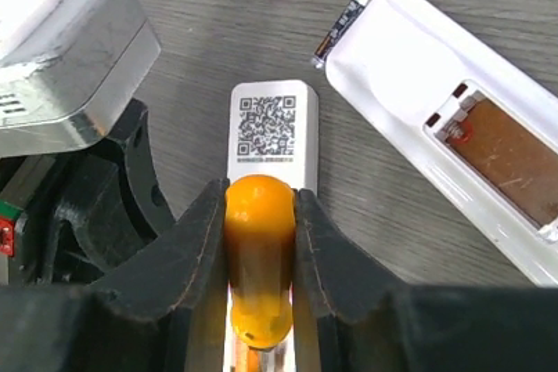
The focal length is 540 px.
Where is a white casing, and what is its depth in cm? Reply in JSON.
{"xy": [399, 64], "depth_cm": 20.0}
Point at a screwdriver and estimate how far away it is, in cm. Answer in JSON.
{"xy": [261, 219], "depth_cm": 11.1}
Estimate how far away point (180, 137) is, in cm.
28.6
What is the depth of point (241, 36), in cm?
27.3
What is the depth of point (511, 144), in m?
0.176
